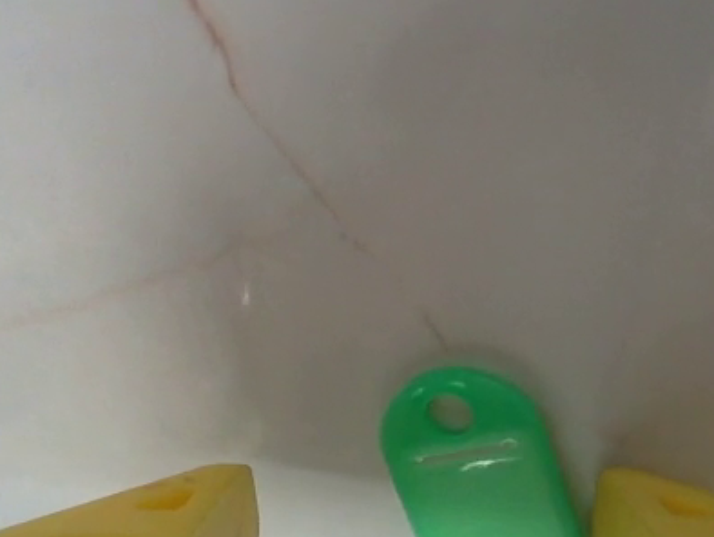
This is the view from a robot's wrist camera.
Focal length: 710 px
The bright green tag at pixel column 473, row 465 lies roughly 1cm from the fingertips.
